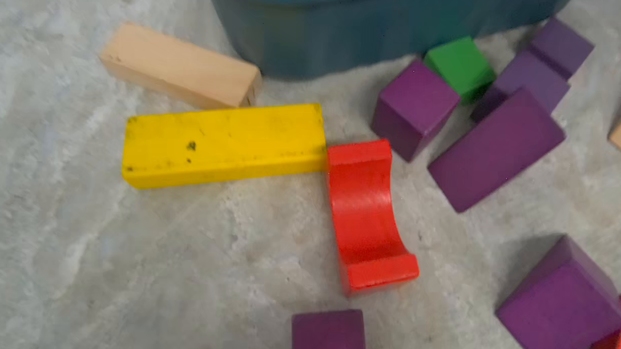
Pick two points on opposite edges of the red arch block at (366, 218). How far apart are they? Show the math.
Real span ~ 5.6 cm
Endpoints: (349, 143), (382, 285)
Span in the image = sqrt((382 - 349)**2 + (285 - 143)**2) = 146 px
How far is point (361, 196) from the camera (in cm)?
15.0
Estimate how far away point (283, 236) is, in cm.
15.7
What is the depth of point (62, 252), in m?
0.147
